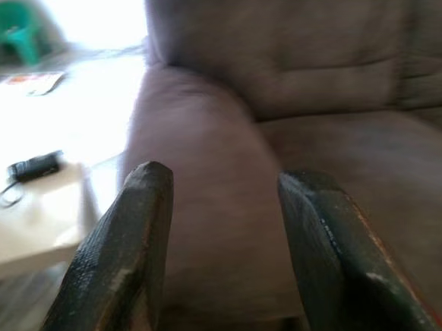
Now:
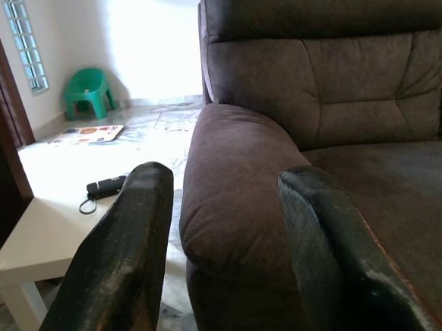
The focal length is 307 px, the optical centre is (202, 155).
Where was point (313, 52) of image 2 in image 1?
[272, 8]
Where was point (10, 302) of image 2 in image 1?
out of view
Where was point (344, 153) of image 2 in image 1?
[301, 127]
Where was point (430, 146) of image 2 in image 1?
[384, 117]
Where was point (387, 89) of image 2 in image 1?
[348, 54]
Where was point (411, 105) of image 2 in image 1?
[369, 73]
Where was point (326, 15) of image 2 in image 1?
out of view
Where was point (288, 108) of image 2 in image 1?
[243, 74]
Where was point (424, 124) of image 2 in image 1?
[380, 93]
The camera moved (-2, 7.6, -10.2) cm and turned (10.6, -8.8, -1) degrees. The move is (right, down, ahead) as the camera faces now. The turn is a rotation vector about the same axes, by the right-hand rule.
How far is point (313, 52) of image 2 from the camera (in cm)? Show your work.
Match in image 1: (272, 8)
Lens distortion: small
Without the rotation = (272, 8) rotated by (-10.6, 8.8, 1) degrees = (319, 69)
Disparity in y = 69 - 52 = 17 px
Pixels from centre = 69 - 155 = -86 px
Depth = (focal length * move down - pixels from centre * move ahead) / disparity = (307 * 7.6 - (-86) * (-10.2)) / 17 = (2333.2 - 877.2) / 17 = 1456 / 17 = 85.6 cm
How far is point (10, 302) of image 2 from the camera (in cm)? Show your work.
Match in image 1: out of view, so can't triangulate
Depth ~ 71.3 cm
